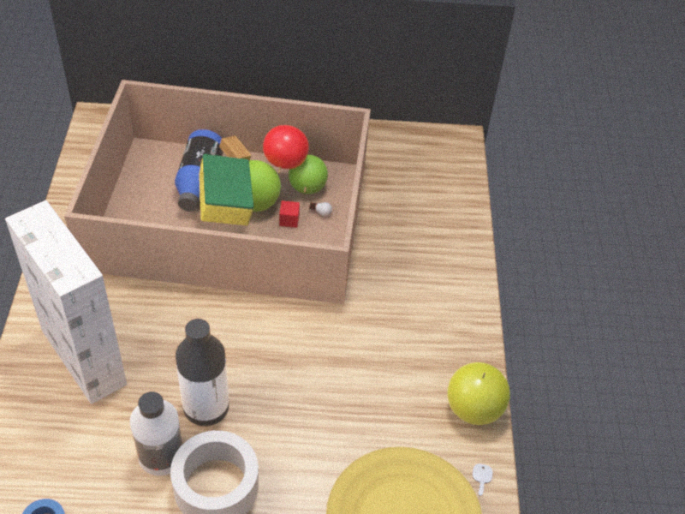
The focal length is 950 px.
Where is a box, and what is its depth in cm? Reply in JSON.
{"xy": [68, 300], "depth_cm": 110.2}
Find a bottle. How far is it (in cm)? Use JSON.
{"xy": [202, 374], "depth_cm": 116.2}
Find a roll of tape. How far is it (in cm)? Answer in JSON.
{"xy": [207, 452], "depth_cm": 120.6}
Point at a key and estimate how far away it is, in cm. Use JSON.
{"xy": [482, 475], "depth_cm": 122.6}
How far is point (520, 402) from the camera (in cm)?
219.6
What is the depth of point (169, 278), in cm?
140.2
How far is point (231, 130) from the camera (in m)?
1.560
